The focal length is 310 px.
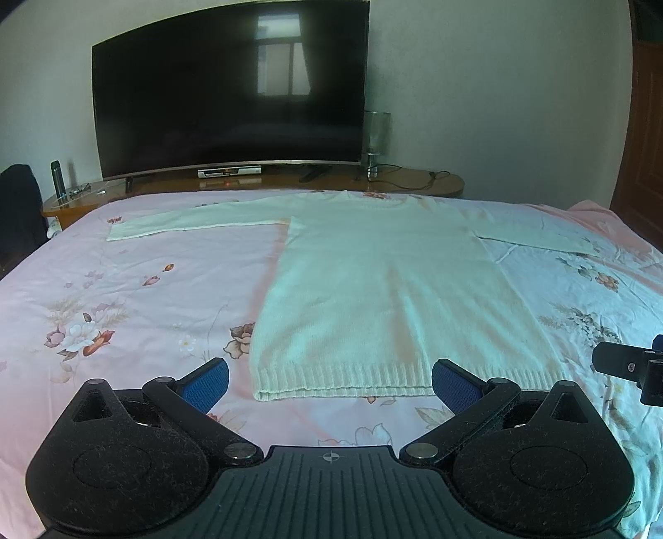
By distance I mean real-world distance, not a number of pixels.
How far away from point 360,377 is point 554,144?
1.777 meters

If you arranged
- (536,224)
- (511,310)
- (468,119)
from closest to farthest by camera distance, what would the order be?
1. (511,310)
2. (536,224)
3. (468,119)

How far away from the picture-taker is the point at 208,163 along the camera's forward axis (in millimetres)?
1127

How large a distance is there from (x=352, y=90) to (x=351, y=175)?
1.157ft

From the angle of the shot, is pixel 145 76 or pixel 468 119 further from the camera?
pixel 468 119

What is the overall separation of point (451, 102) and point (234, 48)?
0.988 metres

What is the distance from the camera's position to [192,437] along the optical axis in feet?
0.216

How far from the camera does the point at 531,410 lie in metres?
0.083

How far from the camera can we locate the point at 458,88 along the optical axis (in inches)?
46.10

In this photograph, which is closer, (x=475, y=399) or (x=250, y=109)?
(x=475, y=399)

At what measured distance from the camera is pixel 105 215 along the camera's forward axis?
1.978 ft

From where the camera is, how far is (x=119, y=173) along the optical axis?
1.103 metres

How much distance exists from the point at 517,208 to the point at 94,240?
107.6 centimetres

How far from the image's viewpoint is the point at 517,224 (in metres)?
0.667

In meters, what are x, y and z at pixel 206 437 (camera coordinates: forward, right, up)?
(0.066, -0.031, -0.037)

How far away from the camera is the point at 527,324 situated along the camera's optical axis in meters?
0.356

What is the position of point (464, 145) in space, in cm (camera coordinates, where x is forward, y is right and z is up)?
(133.3, 64.6, 69.6)

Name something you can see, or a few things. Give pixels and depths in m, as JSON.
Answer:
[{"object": "pale knit sweater", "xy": [385, 290], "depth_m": 0.406}, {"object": "bed", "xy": [124, 290], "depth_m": 0.374}, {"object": "TV", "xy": [231, 83], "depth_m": 0.947}]
